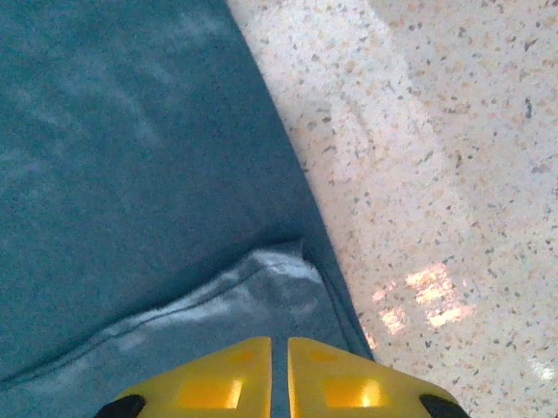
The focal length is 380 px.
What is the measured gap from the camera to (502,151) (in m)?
0.154

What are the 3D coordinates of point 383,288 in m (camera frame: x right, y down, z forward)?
(0.046, 0.036, 0.169)

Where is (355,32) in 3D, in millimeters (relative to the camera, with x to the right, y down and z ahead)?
(30, -69, 149)

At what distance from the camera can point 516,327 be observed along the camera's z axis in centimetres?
16.9

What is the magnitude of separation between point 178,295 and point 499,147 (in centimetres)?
15.2

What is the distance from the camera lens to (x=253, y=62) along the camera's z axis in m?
0.153

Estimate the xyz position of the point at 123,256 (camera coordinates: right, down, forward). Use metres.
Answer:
(-0.071, 0.022, 0.171)

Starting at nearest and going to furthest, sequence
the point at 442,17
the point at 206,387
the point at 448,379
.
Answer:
the point at 206,387 < the point at 442,17 < the point at 448,379

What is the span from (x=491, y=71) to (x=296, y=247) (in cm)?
10.4

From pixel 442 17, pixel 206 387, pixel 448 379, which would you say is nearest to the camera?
pixel 206 387

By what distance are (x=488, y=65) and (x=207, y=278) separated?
14.6cm

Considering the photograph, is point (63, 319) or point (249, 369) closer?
point (249, 369)

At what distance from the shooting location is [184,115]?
15.8 cm

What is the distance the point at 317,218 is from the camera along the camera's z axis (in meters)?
0.163

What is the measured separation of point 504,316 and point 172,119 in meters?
0.170

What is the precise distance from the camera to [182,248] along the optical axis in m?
0.169

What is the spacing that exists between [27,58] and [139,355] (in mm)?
141

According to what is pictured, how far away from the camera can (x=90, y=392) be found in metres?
0.186

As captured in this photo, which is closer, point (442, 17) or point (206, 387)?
point (206, 387)

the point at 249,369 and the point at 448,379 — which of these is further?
the point at 448,379

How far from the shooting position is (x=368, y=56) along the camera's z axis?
15.0 cm

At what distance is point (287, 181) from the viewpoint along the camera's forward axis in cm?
16.1

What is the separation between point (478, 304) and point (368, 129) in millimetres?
93
